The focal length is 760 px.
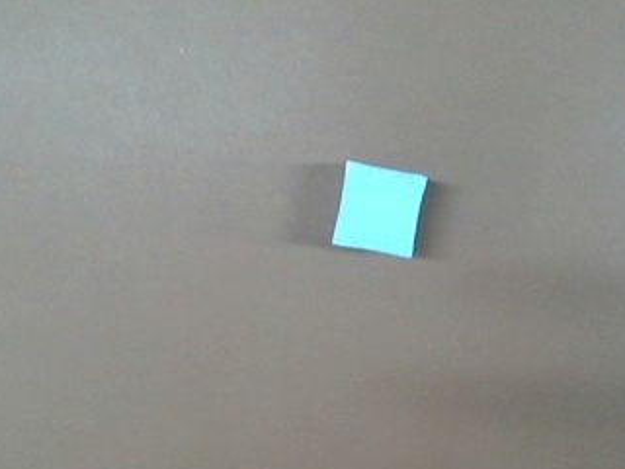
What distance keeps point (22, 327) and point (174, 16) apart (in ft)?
0.93

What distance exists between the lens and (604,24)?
0.59 m

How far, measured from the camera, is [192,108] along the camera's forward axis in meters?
0.61

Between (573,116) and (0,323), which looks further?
(0,323)

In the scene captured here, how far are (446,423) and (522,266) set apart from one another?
14.4 centimetres

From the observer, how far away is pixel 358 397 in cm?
62.2

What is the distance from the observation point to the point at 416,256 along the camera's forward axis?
61.1 cm

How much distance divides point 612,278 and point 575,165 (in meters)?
0.10

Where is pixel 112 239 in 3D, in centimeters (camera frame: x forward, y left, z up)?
(62.6, 16.3, -0.5)

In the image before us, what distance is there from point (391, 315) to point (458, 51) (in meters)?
0.21

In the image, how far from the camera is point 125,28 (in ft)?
2.01

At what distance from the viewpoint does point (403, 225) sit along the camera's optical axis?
54.6cm

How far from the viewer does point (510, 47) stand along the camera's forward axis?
1.954 ft

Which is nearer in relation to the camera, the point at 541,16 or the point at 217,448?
the point at 541,16

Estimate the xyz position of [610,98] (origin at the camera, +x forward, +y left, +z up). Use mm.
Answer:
(593, -231, 105)

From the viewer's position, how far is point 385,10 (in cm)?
60.0

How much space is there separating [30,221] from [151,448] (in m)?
0.21

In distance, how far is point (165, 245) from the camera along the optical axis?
2.046 ft

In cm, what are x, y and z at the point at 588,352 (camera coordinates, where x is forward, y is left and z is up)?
(60.6, -22.7, -9.7)

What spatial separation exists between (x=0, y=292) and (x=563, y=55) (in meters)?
0.49
